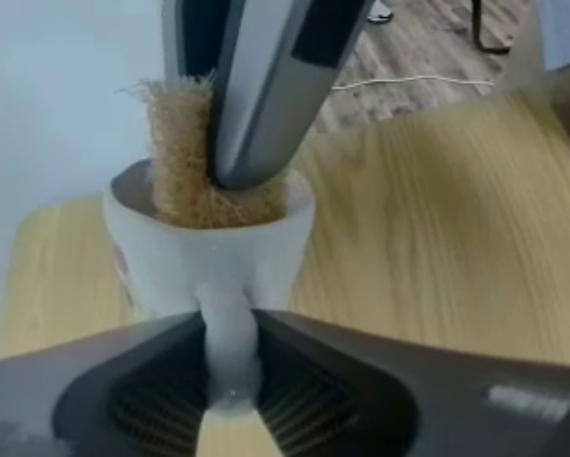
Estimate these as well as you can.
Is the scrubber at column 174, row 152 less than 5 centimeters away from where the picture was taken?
no

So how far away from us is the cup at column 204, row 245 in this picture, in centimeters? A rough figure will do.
In this image, the depth of the cup at column 204, row 245 is roughly 11 centimeters.

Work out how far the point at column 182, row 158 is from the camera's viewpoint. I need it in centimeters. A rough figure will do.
The distance from the camera to the point at column 182, row 158 is 8 centimeters.

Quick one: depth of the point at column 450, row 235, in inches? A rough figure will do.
The depth of the point at column 450, row 235 is 7 inches.

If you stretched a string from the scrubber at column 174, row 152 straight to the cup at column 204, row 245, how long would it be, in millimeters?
distance from the scrubber at column 174, row 152 to the cup at column 204, row 245 is roughly 42 millimeters

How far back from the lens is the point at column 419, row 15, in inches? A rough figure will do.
The point at column 419, row 15 appears at a camera distance of 42 inches.

